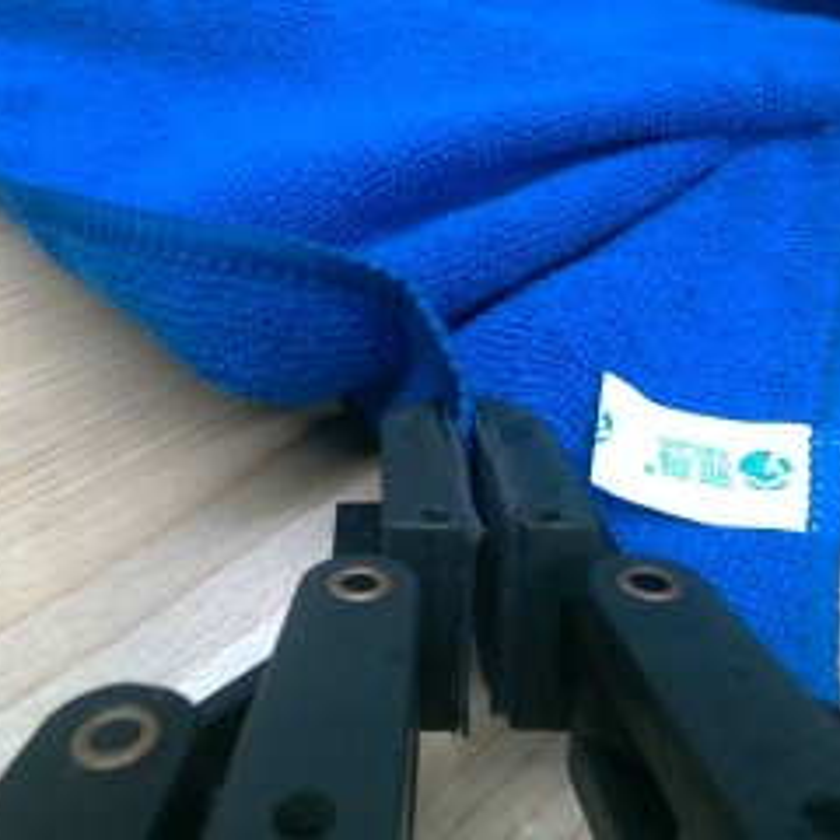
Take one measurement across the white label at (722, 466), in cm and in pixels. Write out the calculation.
Actual span ≈ 3.1 cm
Endpoints: (595, 433), (809, 489)
Apparent span = √((809 − 595)² + (489 − 433)²) = 221 px
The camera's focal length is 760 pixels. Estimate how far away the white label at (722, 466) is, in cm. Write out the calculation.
Depth = focal length × actual span ÷ apparent span = 760 × 3.1 ÷ 221 = 10.7 cm
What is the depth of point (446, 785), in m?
0.105
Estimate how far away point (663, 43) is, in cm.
16.9
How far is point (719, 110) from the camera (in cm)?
15.6
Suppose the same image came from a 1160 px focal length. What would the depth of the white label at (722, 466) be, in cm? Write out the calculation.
Depth = focal length × actual span ÷ apparent span = 1160 × 3.1 ÷ 221 = 16.3 cm
